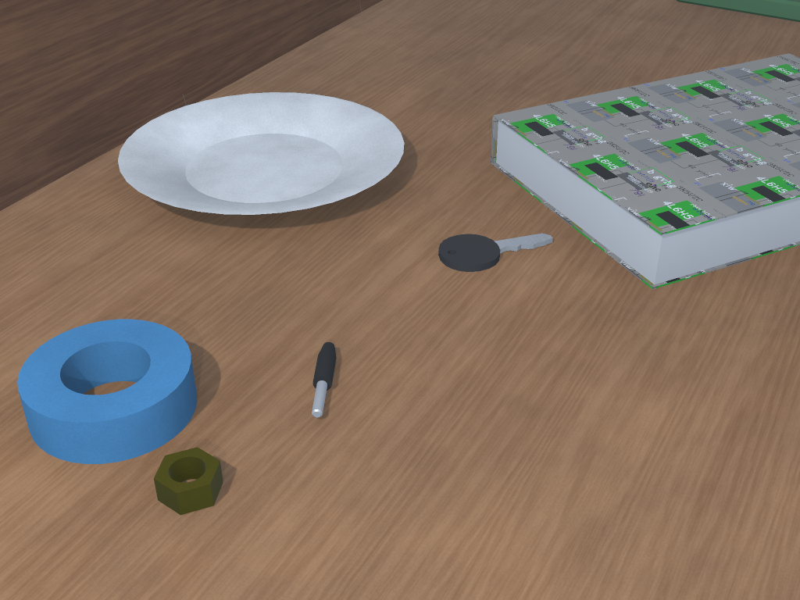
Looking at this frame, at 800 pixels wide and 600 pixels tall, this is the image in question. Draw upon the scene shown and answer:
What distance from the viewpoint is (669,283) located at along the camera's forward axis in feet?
1.46

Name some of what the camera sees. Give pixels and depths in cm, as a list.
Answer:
- plate (261, 153): 54.9 cm
- nut (186, 470): 34.2 cm

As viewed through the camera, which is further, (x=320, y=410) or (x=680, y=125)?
(x=680, y=125)

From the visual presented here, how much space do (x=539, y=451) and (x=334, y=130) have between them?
0.880 ft

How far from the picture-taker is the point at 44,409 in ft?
1.14

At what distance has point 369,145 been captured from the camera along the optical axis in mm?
540

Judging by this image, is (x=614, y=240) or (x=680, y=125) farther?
(x=680, y=125)

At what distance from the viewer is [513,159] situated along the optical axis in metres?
0.53

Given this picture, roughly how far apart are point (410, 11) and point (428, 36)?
5.8 cm

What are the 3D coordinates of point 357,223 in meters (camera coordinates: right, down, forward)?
(-0.021, -0.038, 0.492)

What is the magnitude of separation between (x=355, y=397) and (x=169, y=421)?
0.226 ft

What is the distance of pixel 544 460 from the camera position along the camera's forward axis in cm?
35.1

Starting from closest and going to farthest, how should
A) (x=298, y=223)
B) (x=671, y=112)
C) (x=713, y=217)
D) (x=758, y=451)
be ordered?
1. (x=758, y=451)
2. (x=713, y=217)
3. (x=298, y=223)
4. (x=671, y=112)

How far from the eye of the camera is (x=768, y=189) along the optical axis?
1.504ft

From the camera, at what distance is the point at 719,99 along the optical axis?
0.55 m

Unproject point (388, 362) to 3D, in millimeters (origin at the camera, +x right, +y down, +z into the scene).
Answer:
(-4, 25, 398)

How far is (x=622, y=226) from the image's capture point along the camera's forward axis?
0.45m

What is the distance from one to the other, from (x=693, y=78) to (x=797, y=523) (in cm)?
31.7
